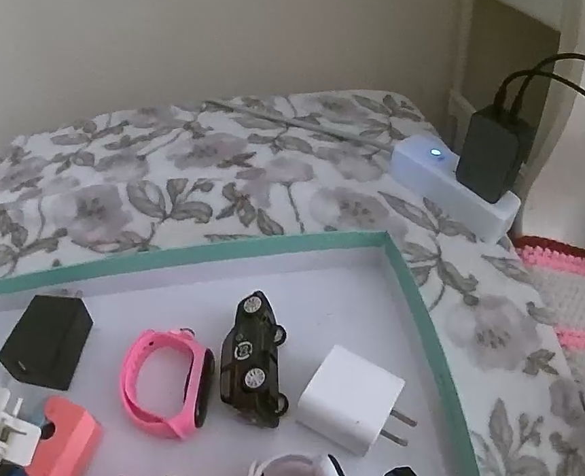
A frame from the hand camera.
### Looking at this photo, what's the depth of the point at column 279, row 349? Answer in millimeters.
233 mm

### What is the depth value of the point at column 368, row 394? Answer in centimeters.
18.8 cm

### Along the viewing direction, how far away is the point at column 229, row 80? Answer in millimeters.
507 mm

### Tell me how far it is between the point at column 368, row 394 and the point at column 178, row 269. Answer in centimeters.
14.1 cm

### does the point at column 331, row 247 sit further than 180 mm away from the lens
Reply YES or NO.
YES

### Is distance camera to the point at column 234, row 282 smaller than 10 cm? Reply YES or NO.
NO

